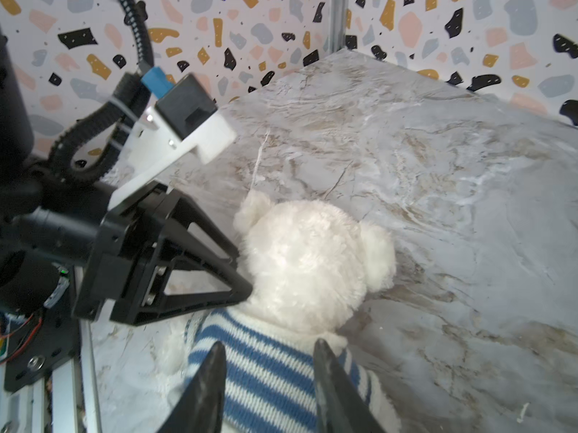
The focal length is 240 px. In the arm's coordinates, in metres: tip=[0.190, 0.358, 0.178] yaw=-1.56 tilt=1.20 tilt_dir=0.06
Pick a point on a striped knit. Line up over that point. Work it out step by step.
Striped knit: at (269, 386)
Spot straight below the gripper: (284, 385)
Error right in the image ≈ -0.009 m
Error up in the image ≈ 0.000 m
Image right, in the arm's axes = (cos(yaw), sin(yaw)) = (cos(-1.56), sin(-1.56)) = (0.011, -1.000)
Image up, in the arm's axes = (-sin(yaw), cos(yaw)) = (1.000, 0.011)
Move = error right * image right + error up * image up = -0.009 * (0.011, -1.000) + 0.000 * (1.000, 0.011) = (0.000, 0.009) m
Target = tip + move = (0.190, 0.358) + (0.000, 0.009) = (0.190, 0.367) m
Distance to move = sqrt(0.000^2 + 0.009^2) = 0.009 m
Lined up before the move (within 0.02 m)? 0.009 < 0.02, so yes
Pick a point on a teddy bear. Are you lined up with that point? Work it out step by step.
Teddy bear: at (317, 259)
Spot straight below the gripper: (284, 385)
Error right in the image ≈ 0.030 m
Error up in the image ≈ 0.075 m
Image right, in the arm's axes = (cos(yaw), sin(yaw)) = (cos(-1.56), sin(-1.56)) = (0.011, -1.000)
Image up, in the arm's axes = (-sin(yaw), cos(yaw)) = (1.000, 0.011)
Move = error right * image right + error up * image up = 0.030 * (0.011, -1.000) + 0.075 * (1.000, 0.011) = (0.075, -0.029) m
Target = tip + move = (0.190, 0.358) + (0.075, -0.029) = (0.265, 0.329) m
Distance to move = sqrt(0.075^2 + (-0.029)^2) = 0.080 m
Lined up (within 0.02 m)? 0.080 >= 0.02, so no
